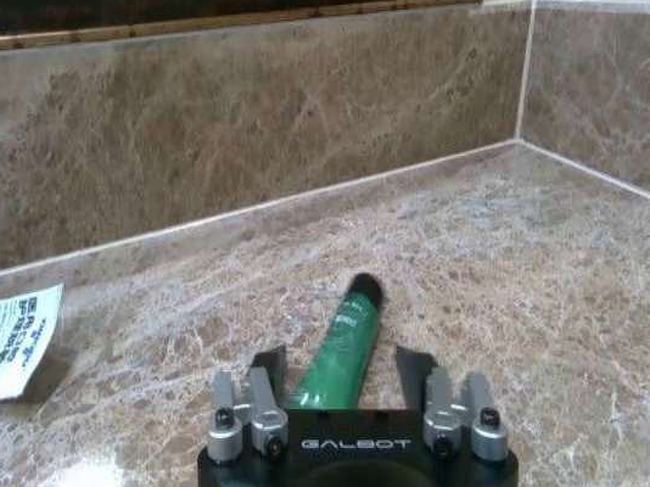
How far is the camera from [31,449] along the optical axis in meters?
0.194

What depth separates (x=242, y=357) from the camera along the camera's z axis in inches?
9.32

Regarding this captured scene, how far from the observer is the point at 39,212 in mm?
308

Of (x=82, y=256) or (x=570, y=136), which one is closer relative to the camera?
(x=82, y=256)

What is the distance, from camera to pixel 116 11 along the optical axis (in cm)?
28.8

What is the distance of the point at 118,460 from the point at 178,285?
11.8 centimetres

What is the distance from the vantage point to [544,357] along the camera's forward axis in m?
0.226

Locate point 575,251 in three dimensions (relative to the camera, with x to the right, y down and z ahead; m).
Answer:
(0.193, 0.005, 0.304)

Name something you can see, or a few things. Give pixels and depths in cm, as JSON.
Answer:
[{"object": "small green tube", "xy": [341, 345], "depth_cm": 21.6}]

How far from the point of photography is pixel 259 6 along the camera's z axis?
32.6cm

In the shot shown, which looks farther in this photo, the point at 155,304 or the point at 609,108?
the point at 609,108

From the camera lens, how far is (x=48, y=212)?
0.311m

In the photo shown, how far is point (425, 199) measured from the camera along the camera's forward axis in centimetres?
37.9

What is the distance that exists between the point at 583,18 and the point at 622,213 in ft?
0.519

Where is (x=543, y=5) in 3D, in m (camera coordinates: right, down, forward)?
(0.242, -0.198, 0.434)

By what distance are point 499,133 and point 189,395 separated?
1.365ft

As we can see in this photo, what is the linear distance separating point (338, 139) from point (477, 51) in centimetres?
17.5

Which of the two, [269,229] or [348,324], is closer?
[348,324]
